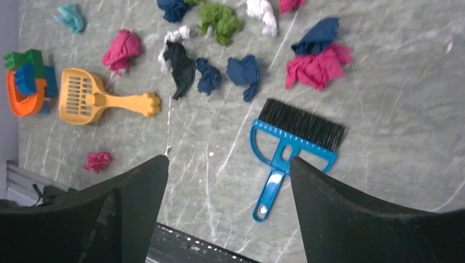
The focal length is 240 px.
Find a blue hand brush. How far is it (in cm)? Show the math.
Location: (304, 131)
Opposite edges: (264, 219), (305, 111)
Apparent size = √((305 − 264)² + (219 − 111)²) = 116 px
Physical size ≈ 14.7 cm
Distance from the camera = focal length × physical size / apparent size = 240 × 14.7 / 116 = 30.4 cm
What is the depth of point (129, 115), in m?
0.421
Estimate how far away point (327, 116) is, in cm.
27.5
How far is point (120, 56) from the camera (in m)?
0.375
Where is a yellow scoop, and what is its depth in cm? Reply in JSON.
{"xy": [144, 105], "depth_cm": 37.8}
